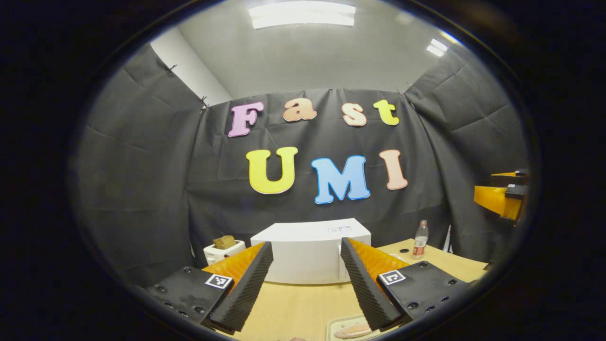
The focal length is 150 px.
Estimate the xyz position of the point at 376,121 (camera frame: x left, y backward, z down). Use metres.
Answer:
(-0.612, -1.085, -0.491)

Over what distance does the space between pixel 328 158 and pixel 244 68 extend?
2.265 m

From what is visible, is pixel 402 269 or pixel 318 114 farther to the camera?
pixel 318 114

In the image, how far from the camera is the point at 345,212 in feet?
2.934

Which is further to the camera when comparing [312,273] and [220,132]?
[220,132]

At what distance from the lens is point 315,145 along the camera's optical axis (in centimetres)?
102.5

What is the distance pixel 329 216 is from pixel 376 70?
8.175 feet

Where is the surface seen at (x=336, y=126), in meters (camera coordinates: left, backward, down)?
(-0.258, -1.069, -0.404)

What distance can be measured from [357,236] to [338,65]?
2.575 meters

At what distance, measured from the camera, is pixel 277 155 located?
1.005 m

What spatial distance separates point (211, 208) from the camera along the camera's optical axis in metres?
0.876

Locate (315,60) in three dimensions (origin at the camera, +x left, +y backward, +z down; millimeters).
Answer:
(-203, -1735, -2001)

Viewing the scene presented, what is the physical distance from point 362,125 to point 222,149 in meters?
1.102

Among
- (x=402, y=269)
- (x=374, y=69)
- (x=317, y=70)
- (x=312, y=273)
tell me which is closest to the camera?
(x=402, y=269)

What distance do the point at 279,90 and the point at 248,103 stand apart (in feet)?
4.903

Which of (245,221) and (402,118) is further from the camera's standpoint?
(402,118)

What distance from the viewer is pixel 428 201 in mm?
817

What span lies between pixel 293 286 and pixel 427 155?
1.341 meters

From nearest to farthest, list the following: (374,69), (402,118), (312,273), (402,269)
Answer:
1. (402,269)
2. (312,273)
3. (402,118)
4. (374,69)

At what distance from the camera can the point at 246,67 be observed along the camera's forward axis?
174.4 cm

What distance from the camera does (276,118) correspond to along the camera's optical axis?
112.7 cm

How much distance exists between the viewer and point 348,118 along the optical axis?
43.15 inches

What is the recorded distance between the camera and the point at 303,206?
36.11 inches
